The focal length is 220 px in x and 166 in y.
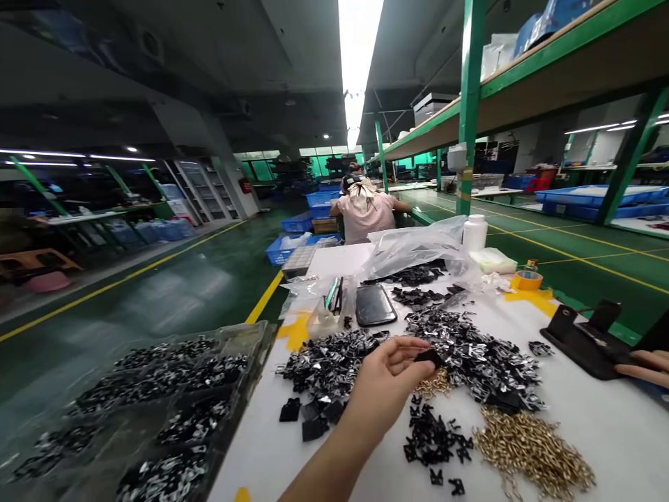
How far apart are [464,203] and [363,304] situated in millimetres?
602

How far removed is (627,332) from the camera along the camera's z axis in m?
0.300

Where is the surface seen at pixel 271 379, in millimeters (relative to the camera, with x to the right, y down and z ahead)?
(-94, 265, 373)

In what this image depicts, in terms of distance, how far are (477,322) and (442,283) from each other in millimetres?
187

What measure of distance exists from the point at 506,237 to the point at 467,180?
18.82 inches

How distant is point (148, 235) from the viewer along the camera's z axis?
171.31 inches

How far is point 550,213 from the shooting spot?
1038mm

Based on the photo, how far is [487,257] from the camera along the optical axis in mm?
560

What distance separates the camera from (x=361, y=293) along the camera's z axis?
1.976 feet

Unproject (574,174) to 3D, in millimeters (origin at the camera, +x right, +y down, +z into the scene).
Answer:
(5550, -2373, 4118)

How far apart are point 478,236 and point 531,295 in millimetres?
258

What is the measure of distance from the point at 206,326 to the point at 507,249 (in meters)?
2.002

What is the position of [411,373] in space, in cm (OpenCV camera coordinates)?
(7.5, 15.8, 20.4)

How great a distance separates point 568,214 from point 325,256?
51.68 inches

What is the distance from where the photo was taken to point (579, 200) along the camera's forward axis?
35.51 inches

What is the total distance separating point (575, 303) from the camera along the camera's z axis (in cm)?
40.4

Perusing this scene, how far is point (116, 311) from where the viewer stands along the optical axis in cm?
244.7

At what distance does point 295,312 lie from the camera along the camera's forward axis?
21.35 inches
